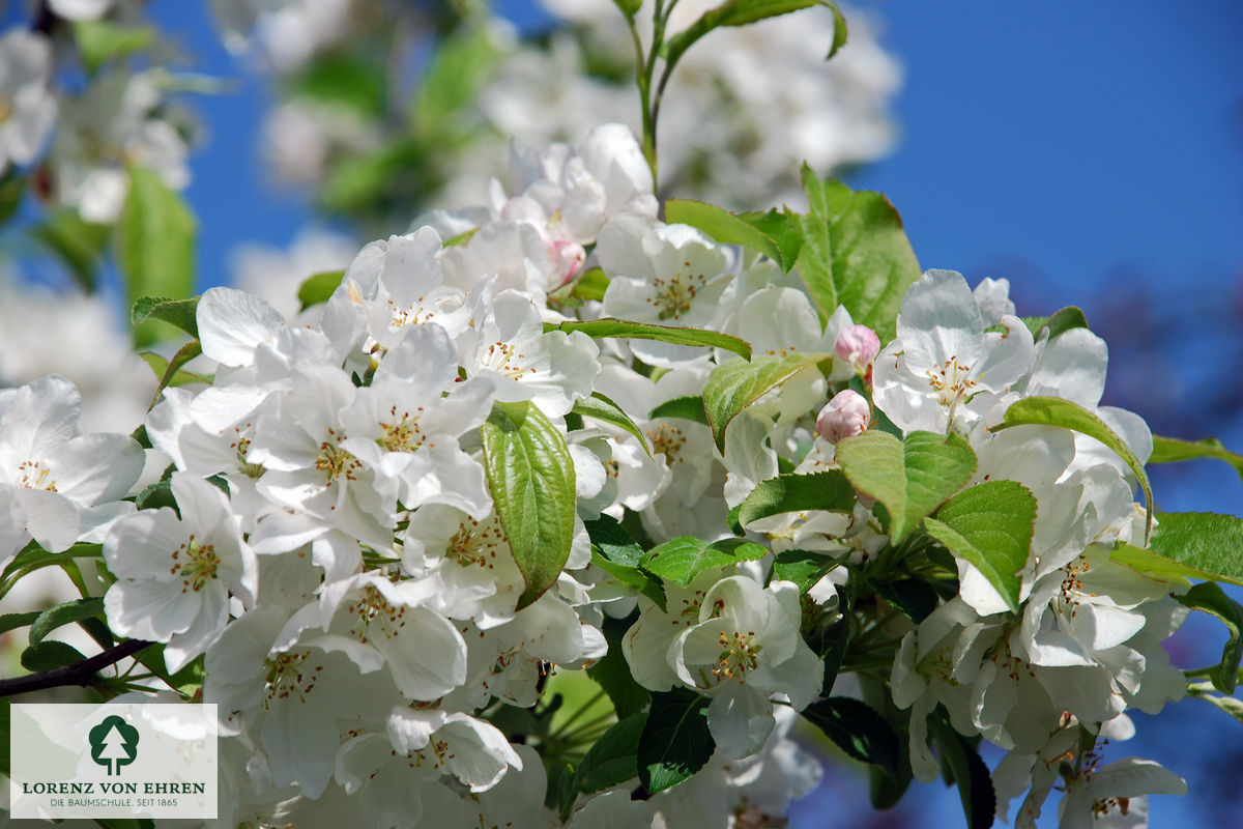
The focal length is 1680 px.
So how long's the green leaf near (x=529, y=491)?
~5.0 cm
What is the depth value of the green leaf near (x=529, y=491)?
~44.8 cm
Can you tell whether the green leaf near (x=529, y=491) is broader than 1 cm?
yes
